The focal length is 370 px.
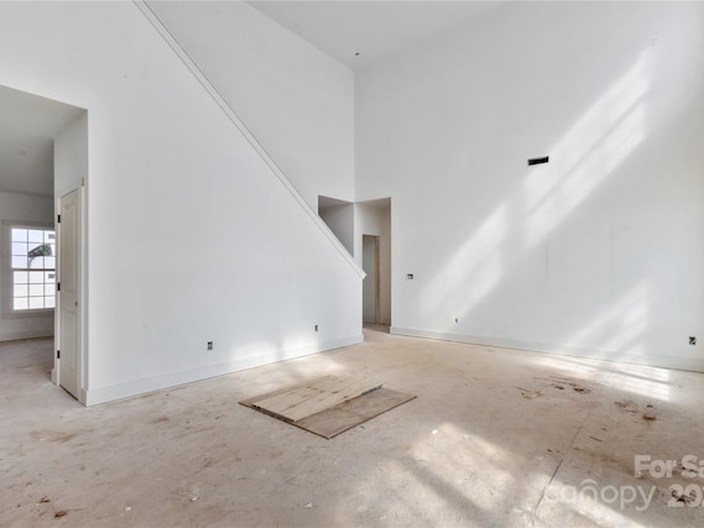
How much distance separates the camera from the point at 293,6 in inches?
269

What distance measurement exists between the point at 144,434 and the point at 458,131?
6666 mm

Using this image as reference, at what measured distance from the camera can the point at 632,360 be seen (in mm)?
5200

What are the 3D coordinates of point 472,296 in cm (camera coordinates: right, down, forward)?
(222, 59, 680)

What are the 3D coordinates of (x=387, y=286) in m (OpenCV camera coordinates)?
(0.94, 0.57, 9.60)

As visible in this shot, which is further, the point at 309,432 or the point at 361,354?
the point at 361,354

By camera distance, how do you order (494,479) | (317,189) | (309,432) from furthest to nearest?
(317,189) > (309,432) > (494,479)

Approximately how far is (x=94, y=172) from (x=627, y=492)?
5057mm

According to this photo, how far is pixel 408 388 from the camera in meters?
4.20

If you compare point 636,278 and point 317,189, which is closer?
point 636,278

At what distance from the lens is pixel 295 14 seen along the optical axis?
704 centimetres

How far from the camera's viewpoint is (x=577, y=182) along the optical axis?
568cm

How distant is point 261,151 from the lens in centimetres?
524

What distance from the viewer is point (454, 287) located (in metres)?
7.03

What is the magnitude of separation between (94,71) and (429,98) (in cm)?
568

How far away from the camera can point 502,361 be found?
17.8ft

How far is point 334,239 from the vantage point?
6.39 meters

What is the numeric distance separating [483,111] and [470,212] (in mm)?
1826

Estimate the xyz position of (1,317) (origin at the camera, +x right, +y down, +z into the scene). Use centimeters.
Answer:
(-658, 100, 730)

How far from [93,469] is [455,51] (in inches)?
316

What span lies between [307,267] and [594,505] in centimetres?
458

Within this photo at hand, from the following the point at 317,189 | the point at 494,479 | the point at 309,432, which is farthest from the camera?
the point at 317,189
